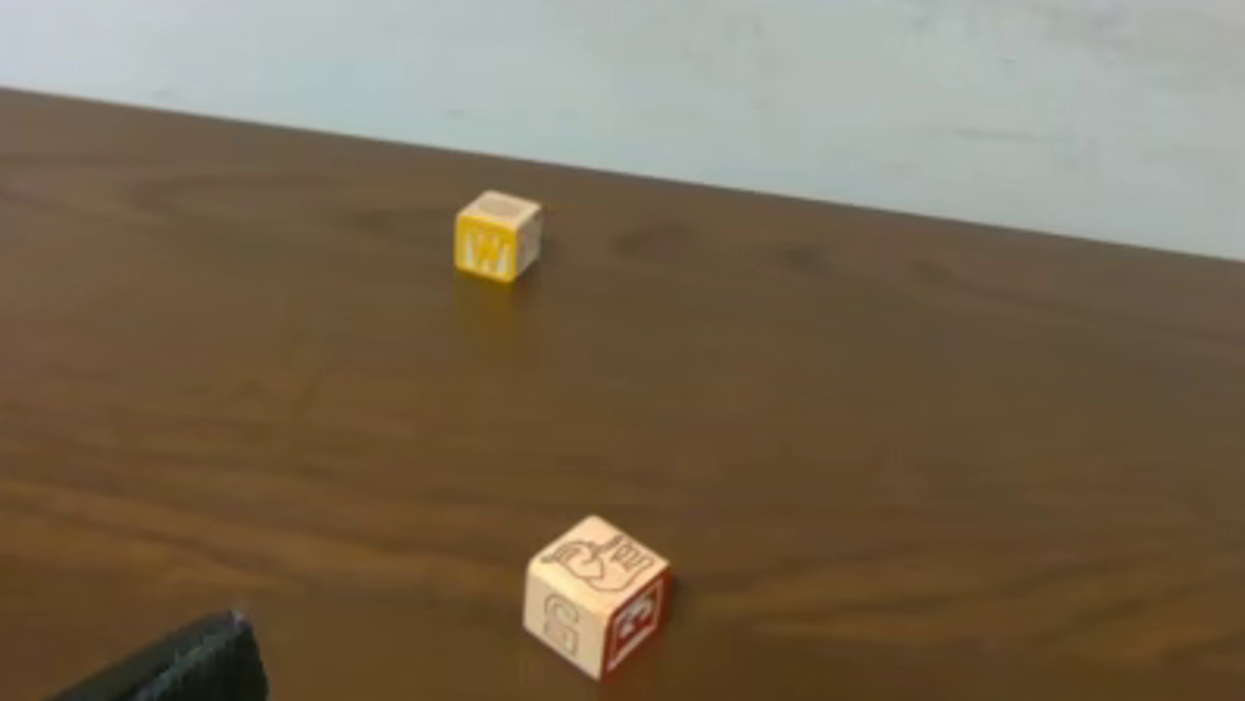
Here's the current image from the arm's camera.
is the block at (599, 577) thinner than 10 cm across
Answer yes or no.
yes
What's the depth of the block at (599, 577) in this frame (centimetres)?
29.2 cm
